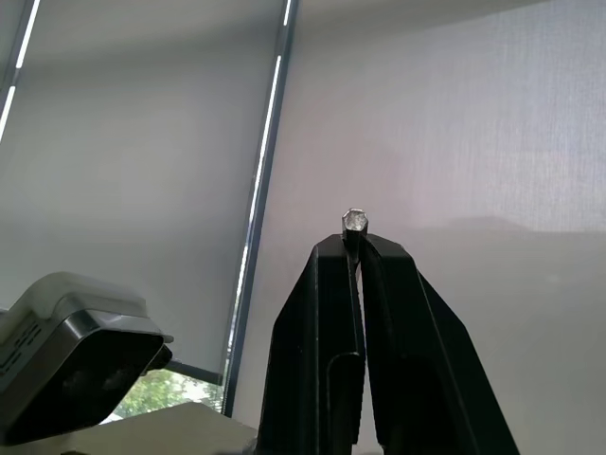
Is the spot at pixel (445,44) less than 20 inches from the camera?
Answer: No.
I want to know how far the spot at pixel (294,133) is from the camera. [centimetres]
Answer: Estimated at 76.4 centimetres.
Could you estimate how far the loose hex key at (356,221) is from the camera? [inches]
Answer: 3.8 inches.
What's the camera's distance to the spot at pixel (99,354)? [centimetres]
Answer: Roughly 11.2 centimetres.
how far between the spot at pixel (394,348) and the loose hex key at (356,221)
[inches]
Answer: Roughly 1.7 inches in a straight line.
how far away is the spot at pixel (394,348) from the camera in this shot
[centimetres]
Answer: Looks like 6.1 centimetres.
